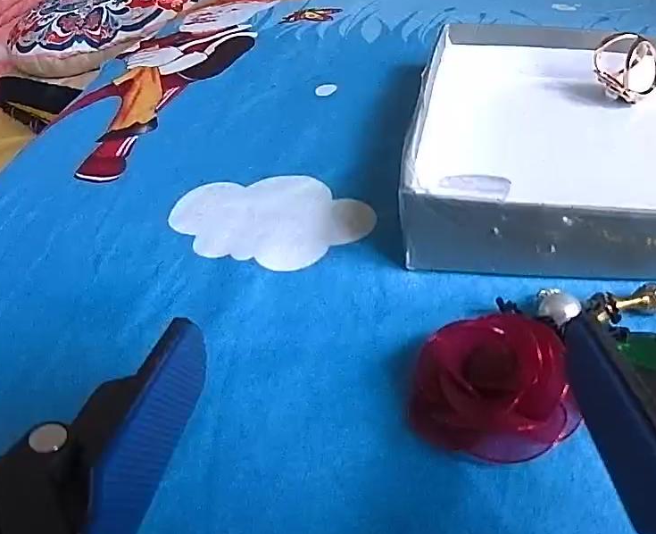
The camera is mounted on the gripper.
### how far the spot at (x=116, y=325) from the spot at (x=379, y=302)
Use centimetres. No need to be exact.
They're about 9 centimetres apart.

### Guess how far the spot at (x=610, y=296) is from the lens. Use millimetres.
Around 159 millimetres.

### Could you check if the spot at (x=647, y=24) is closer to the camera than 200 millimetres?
no

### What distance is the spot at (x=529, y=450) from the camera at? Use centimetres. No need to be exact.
I'd say 13 centimetres.

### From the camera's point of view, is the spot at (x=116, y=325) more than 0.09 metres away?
yes

